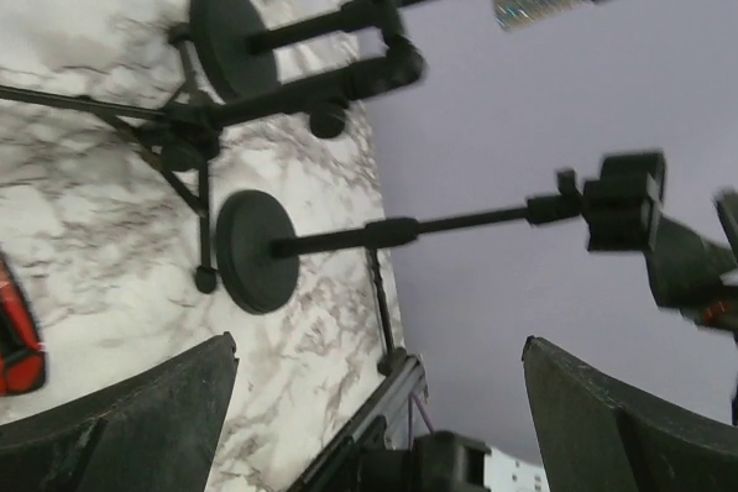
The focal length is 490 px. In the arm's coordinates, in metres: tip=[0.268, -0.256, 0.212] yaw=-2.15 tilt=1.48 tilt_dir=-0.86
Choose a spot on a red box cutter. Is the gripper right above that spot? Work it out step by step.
Red box cutter: pixel (22, 367)
Going straight down, the gripper lands: left of the picture
Offset right in the picture ≈ 0.014 m
Offset up in the picture ≈ 0.012 m
Picture right, in the arm's axes = (cos(yaw), sin(yaw)) = (cos(-2.15), sin(-2.15)) = (-0.547, -0.837)
Picture up, in the arm's axes = (-sin(yaw), cos(yaw)) = (0.837, -0.547)
Move = offset right * picture right + offset up * picture up = 0.014 * (-0.547, -0.837) + 0.012 * (0.837, -0.547) = (0.002, -0.018) m
Target = tip + move = (0.268, -0.256) + (0.002, -0.018) = (0.270, -0.274) m
Length of the move = sqrt(0.002^2 + (-0.018)^2) = 0.018 m
Lined up (within 0.02 m)? 0.018 < 0.02, so yes
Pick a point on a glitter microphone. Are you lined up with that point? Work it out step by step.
Glitter microphone: pixel (521, 4)
Going straight down, the gripper lands: left of the picture
Offset right in the picture ≈ 0.151 m
Offset up in the picture ≈ 0.319 m
Picture right, in the arm's axes = (cos(yaw), sin(yaw)) = (cos(-2.15), sin(-2.15)) = (-0.547, -0.837)
Picture up, in the arm's axes = (-sin(yaw), cos(yaw)) = (0.837, -0.547)
Move = offset right * picture right + offset up * picture up = 0.151 * (-0.547, -0.837) + 0.319 * (0.837, -0.547) = (0.184, -0.301) m
Target = tip + move = (0.268, -0.256) + (0.184, -0.301) = (0.452, -0.557) m
Length of the move = sqrt(0.184^2 + (-0.301)^2) = 0.353 m
Lined up (within 0.02 m)? 0.353 >= 0.02, so no
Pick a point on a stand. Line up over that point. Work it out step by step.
Stand: pixel (260, 247)
Going straight down, the gripper lands: left of the picture
Offset right in the picture ≈ 0.172 m
Offset up in the picture ≈ 0.150 m
Picture right, in the arm's axes = (cos(yaw), sin(yaw)) = (cos(-2.15), sin(-2.15)) = (-0.547, -0.837)
Picture up, in the arm's axes = (-sin(yaw), cos(yaw)) = (0.837, -0.547)
Move = offset right * picture right + offset up * picture up = 0.172 * (-0.547, -0.837) + 0.150 * (0.837, -0.547) = (0.031, -0.226) m
Target = tip + move = (0.268, -0.256) + (0.031, -0.226) = (0.299, -0.482) m
Length of the move = sqrt(0.031^2 + (-0.226)^2) = 0.228 m
Already lined up (within 0.02 m)? 0.228 >= 0.02, so no
